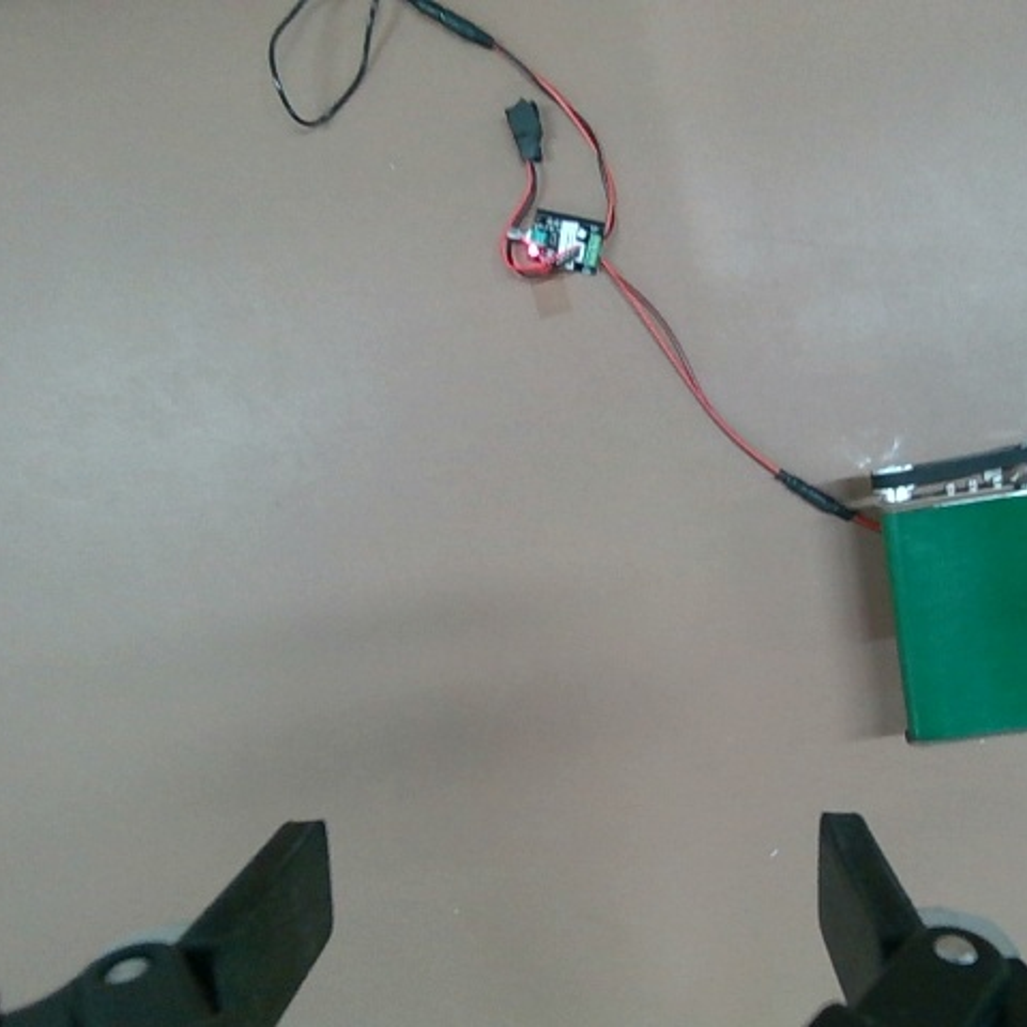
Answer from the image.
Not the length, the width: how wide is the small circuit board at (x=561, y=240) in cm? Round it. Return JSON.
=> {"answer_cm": 4}
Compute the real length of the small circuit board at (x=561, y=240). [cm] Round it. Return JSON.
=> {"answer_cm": 5}
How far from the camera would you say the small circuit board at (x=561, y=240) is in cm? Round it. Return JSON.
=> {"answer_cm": 56}
